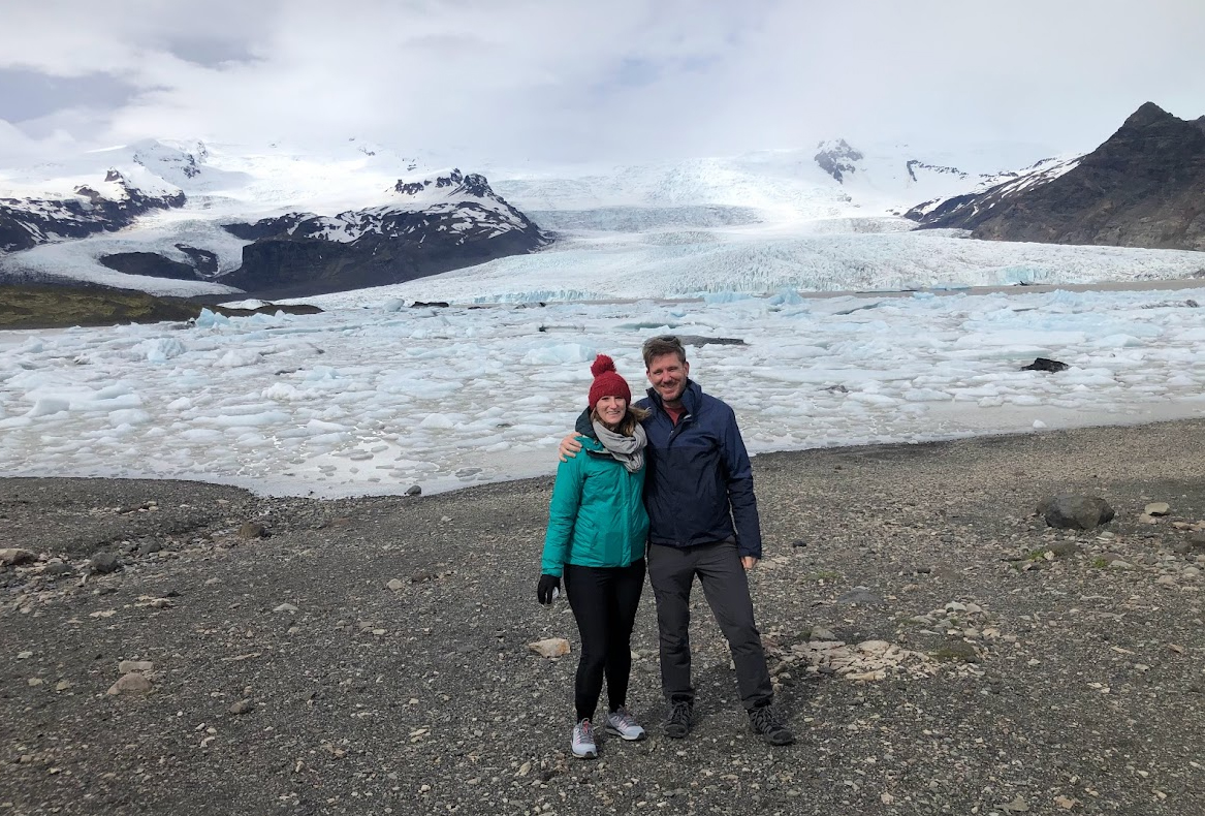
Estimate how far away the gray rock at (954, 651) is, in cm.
353.1
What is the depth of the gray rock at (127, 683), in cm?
363.3
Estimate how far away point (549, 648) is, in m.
3.918
